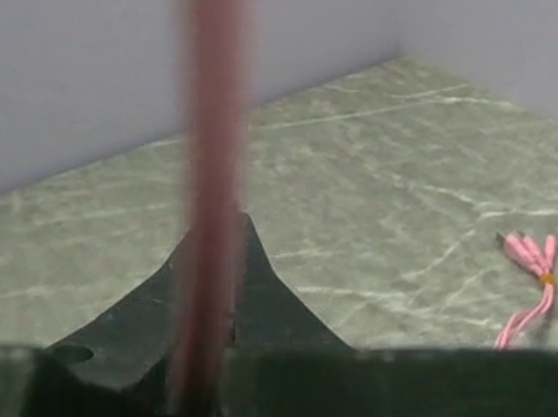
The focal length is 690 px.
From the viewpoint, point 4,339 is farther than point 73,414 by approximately 20.0 inches.
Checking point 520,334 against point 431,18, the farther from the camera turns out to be point 431,18.
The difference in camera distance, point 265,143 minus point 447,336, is 9.9 inches.
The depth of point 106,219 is 26.4 inches.
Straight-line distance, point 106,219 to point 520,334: 15.3 inches.
